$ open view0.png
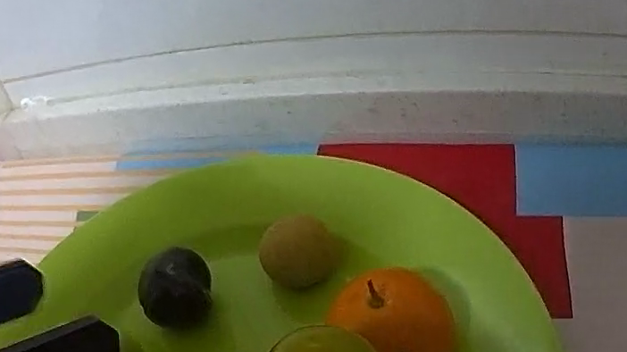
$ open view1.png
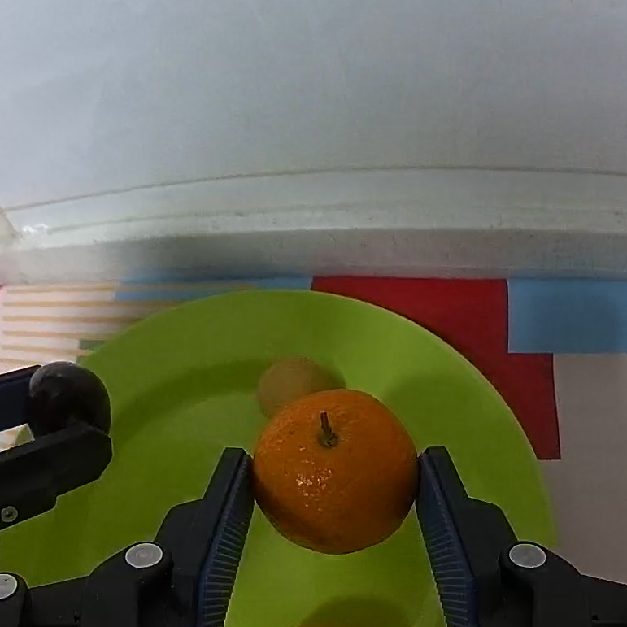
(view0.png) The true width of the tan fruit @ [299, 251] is 3 cm.
